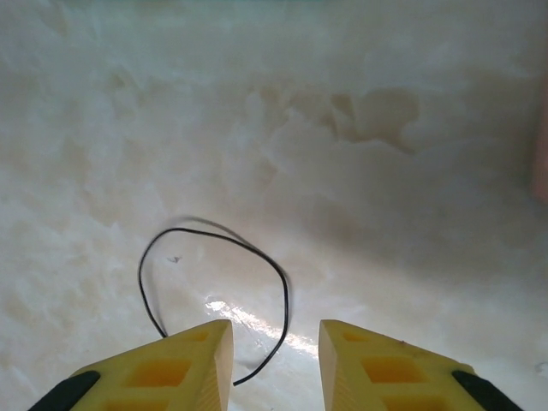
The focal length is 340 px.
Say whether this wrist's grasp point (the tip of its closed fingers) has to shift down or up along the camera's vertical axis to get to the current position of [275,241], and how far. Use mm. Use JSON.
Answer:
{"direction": "up", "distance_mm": 19}

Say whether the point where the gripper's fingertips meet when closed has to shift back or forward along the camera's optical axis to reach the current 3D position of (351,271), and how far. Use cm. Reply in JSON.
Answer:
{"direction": "forward", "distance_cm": 6.6}

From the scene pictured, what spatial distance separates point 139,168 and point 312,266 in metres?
0.11

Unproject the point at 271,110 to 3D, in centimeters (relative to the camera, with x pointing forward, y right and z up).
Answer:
(16.9, -0.1, 4.9)

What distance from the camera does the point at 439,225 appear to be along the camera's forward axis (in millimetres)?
147

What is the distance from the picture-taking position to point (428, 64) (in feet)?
0.48

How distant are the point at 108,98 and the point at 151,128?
36 millimetres

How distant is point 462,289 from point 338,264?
0.05 m

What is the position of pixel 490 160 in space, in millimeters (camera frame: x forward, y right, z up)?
(141, 91, 21)

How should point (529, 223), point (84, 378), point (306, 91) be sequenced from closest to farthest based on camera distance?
point (84, 378), point (529, 223), point (306, 91)

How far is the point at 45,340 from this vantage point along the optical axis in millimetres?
217

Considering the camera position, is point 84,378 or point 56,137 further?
point 56,137

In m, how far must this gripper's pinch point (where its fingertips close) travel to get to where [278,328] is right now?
0.08

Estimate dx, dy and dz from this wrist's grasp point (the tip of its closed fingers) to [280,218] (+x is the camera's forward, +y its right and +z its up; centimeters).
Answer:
(7.5, 0.2, 3.0)

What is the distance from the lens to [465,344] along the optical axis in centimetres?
14.5

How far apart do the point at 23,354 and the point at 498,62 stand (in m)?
0.32

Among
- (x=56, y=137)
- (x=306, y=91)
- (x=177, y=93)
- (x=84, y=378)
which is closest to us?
(x=84, y=378)

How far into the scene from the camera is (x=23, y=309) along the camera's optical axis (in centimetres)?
22.2

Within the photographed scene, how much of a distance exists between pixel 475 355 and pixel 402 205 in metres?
0.07

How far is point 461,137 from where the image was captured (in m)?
0.14

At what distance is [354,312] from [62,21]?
242 millimetres

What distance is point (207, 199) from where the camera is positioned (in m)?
0.18

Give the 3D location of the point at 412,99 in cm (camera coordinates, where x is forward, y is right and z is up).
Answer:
(15.0, 6.2, 4.9)

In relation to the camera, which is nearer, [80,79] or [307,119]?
[307,119]

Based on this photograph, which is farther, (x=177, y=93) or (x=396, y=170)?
(x=177, y=93)

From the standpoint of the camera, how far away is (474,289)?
0.472 feet

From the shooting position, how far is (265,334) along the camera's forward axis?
0.565ft
